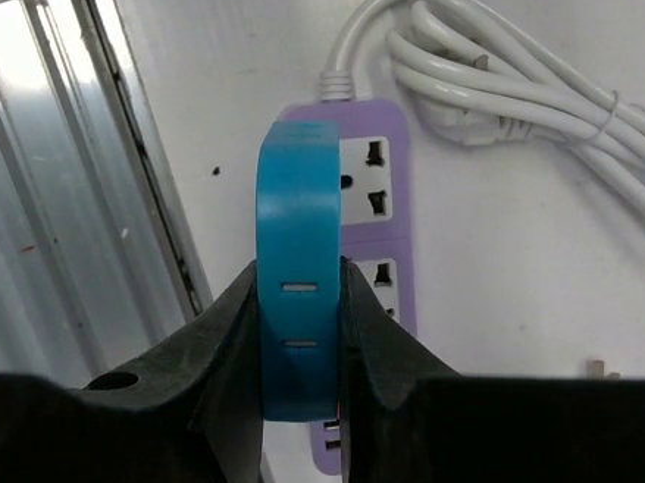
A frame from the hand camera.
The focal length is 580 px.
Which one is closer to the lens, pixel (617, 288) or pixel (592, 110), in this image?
pixel (592, 110)

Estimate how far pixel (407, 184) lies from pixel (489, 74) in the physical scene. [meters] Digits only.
0.052

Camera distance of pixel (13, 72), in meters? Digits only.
0.228

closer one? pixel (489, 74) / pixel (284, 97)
pixel (489, 74)

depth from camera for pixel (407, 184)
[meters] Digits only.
0.229

